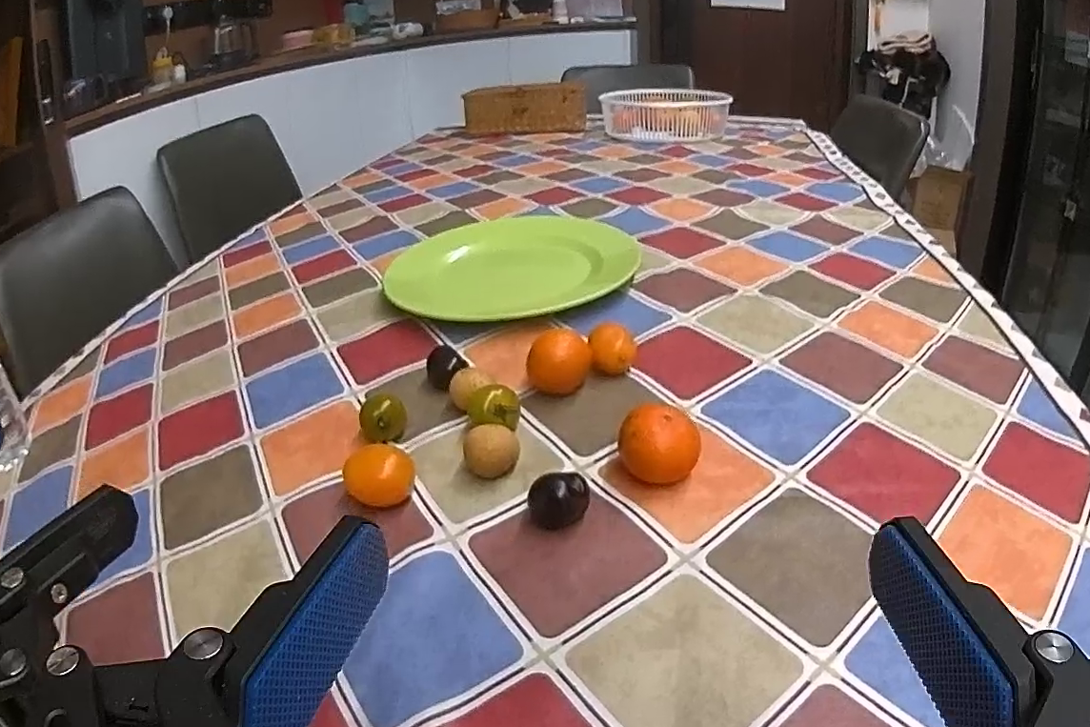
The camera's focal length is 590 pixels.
- the big orange @ (379, 473) depth (from camera): 10.0 in
- nearest pick (the green plate, the white basket): the green plate
- width across the small orange @ (659, 438): 1.5 in
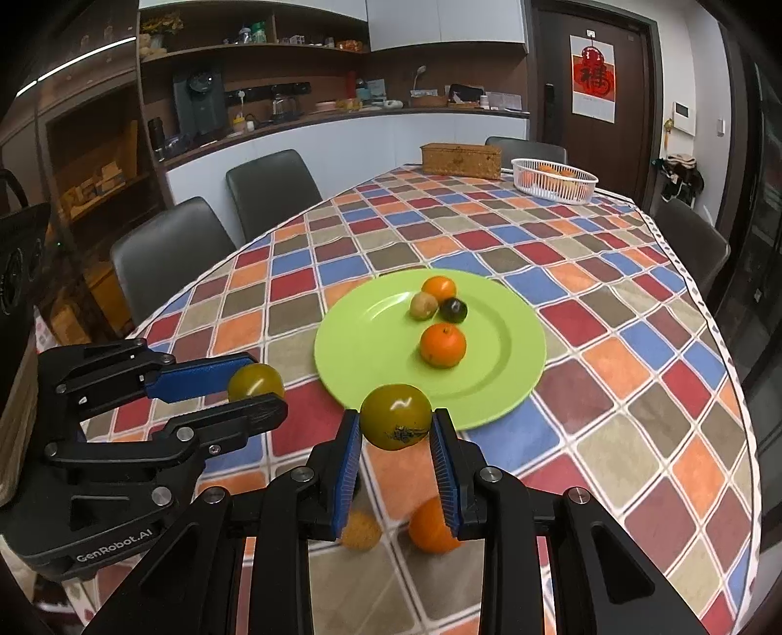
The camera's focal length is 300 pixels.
- the small orange @ (444, 345) depth (from camera): 9.8 in
- nearest pick (the white basket, the wicker box @ (452, 159)): the white basket
